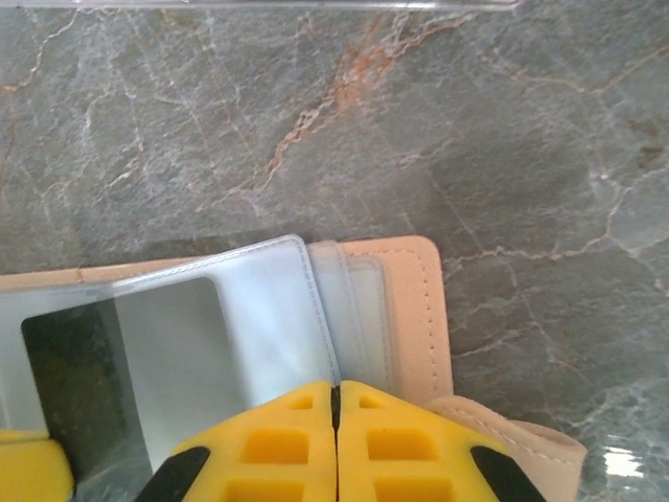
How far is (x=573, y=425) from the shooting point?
0.273ft

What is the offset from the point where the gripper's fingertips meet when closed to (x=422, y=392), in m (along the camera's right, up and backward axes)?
(0.018, 0.003, 0.003)

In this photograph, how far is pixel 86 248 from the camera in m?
0.12

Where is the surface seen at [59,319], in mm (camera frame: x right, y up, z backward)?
(-76, -19, -110)

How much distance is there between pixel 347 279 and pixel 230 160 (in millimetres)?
42

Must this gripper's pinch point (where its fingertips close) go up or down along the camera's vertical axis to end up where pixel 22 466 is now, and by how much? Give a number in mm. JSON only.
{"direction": "down", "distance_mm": 17}

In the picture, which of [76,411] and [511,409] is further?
[76,411]

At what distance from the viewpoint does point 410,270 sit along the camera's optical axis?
3.49 inches

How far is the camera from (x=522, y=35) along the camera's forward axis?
77 mm

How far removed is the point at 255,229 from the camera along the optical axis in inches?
4.01

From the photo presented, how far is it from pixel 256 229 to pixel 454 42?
6.0 centimetres

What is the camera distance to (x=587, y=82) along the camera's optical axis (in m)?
0.07

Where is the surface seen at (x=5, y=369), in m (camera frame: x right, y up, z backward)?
(-0.107, -0.039, -0.130)

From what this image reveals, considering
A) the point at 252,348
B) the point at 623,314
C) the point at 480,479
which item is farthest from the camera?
the point at 252,348

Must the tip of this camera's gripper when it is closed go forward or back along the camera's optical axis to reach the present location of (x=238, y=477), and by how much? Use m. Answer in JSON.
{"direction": "back", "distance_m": 0.037}

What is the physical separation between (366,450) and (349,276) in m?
0.04

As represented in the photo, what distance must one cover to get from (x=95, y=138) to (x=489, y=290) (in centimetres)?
11.2

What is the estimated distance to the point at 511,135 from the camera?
0.08m

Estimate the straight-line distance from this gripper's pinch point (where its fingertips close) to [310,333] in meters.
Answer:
0.02

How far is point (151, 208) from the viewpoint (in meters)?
0.11

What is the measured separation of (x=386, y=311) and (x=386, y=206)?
2.3 cm

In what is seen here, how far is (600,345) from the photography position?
80mm

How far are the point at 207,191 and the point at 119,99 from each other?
0.04m

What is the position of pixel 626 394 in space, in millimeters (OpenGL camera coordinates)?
(56, -29, -79)

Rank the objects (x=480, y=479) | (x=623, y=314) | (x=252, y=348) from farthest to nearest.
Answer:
(x=252, y=348) > (x=623, y=314) > (x=480, y=479)

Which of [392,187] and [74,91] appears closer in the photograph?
[392,187]
